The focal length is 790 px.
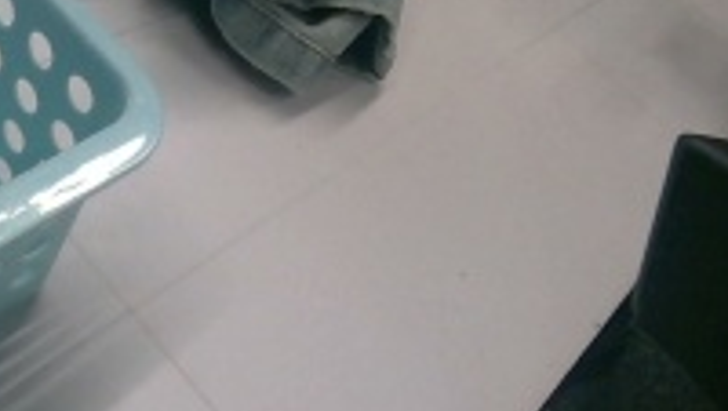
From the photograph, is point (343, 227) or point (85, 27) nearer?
point (85, 27)

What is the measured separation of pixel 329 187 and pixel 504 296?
0.08 meters

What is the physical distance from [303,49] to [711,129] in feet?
0.87

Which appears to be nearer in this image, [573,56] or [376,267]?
[376,267]

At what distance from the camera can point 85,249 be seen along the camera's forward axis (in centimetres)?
22.9

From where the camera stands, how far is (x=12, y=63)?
18.3cm

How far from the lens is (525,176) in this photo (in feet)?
1.18

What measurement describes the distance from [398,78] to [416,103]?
14 mm

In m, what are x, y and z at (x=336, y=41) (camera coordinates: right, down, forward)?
(-0.012, -0.061, 0.301)

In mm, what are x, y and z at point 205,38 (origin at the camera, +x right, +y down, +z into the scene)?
(-63, -67, 311)

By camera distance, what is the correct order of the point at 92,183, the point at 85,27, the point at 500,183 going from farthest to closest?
the point at 500,183
the point at 85,27
the point at 92,183

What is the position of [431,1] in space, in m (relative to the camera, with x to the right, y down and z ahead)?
(0.030, -0.100, 0.405)

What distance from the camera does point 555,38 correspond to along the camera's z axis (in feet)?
1.45

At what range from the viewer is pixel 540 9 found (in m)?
0.45

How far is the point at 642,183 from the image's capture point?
400 mm

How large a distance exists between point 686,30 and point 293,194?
33.0cm

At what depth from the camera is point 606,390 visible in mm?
311

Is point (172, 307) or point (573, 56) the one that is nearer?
point (172, 307)

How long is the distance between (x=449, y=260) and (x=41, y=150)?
0.537 feet

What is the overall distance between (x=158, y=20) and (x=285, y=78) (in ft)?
0.19

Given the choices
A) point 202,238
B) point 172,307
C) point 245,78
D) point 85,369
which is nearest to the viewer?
point 85,369

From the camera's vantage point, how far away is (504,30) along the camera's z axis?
0.42 metres

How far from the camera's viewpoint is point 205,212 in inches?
10.26
